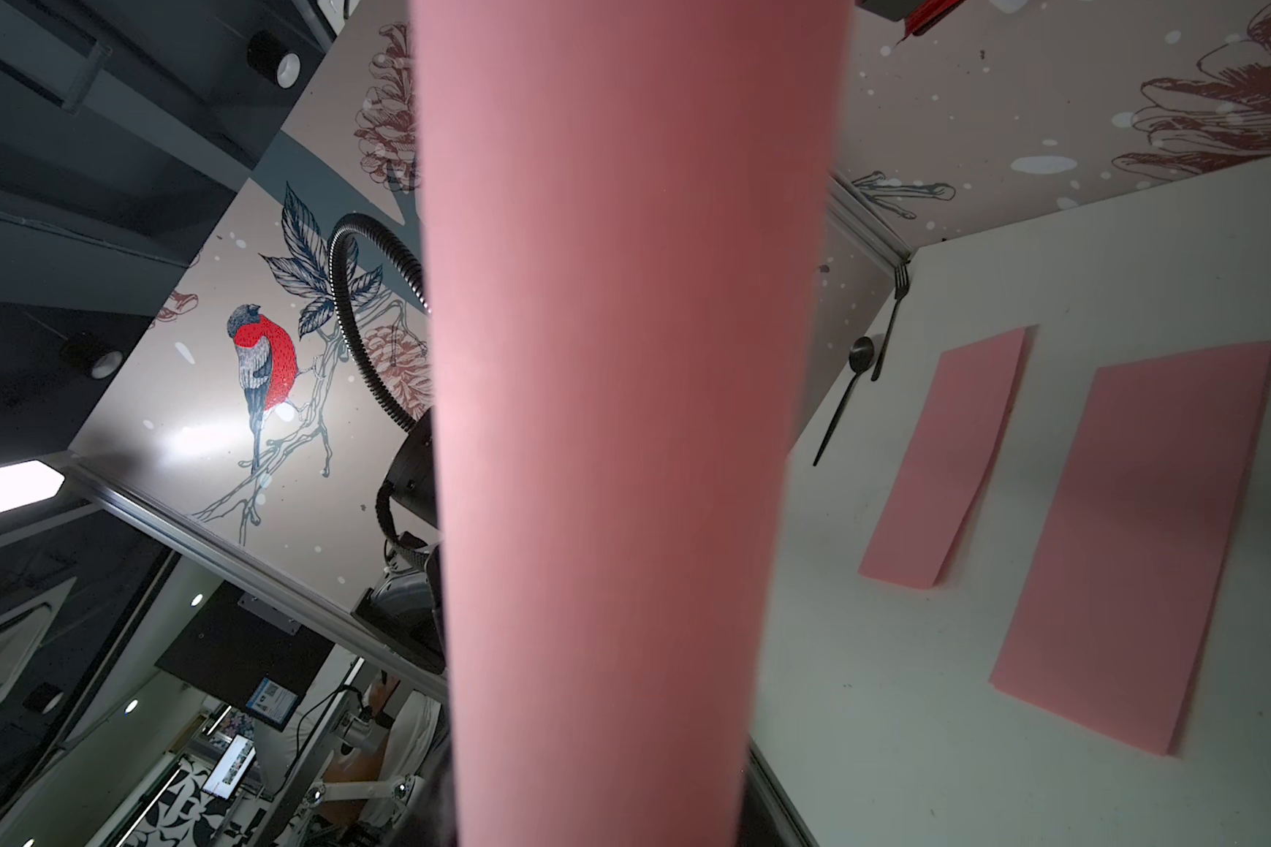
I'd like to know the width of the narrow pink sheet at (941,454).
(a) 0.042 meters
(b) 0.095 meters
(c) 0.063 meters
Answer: b
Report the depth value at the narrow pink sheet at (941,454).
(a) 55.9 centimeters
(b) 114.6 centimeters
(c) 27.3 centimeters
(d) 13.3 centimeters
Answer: a
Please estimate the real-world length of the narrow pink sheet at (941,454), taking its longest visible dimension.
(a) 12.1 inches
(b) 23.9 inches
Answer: a
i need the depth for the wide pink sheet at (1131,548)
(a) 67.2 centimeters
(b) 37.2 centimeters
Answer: b
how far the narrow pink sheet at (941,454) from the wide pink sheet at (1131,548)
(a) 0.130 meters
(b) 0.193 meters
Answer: b
